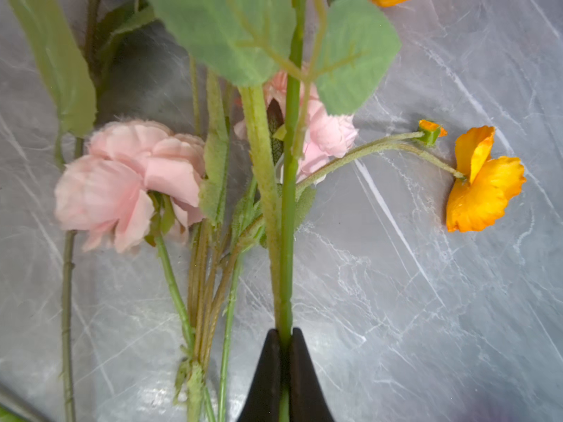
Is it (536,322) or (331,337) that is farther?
(536,322)

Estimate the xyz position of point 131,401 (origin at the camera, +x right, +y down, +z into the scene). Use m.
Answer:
(-0.094, 0.113, 0.153)

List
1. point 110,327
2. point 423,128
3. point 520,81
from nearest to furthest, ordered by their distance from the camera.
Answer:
point 110,327 → point 423,128 → point 520,81

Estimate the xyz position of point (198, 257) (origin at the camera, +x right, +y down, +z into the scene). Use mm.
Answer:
(-54, 28, 155)

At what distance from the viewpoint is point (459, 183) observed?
18.3cm

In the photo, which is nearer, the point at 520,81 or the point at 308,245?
the point at 308,245

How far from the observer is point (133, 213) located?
0.379 ft

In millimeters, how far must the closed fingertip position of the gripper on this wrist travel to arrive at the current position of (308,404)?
35

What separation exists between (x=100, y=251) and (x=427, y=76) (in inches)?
11.00

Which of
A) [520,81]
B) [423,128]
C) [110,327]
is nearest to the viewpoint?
[110,327]

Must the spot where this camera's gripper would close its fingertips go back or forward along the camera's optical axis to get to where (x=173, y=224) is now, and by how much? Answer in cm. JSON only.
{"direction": "forward", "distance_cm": 4.5}

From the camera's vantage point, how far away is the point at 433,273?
0.186 metres

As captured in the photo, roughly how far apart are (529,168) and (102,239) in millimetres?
324

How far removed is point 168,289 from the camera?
0.160 metres

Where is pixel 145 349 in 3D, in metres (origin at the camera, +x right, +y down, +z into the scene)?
(-0.088, 0.084, 0.156)

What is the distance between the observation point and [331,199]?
0.179 meters

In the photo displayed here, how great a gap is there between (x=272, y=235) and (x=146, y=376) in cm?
14.2

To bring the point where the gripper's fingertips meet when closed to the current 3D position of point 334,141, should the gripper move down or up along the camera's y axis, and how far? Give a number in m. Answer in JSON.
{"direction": "up", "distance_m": 0.085}

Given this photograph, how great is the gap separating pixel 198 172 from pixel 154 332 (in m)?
0.105

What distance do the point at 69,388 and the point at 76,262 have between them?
0.234 ft

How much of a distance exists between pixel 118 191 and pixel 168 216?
0.028 meters

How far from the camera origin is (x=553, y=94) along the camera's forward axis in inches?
8.45

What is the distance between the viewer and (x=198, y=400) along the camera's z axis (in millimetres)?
151

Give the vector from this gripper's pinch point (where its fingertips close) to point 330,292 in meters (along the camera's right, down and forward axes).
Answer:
(0.035, 0.006, 0.079)

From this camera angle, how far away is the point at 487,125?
20.2cm

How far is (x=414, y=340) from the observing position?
180mm
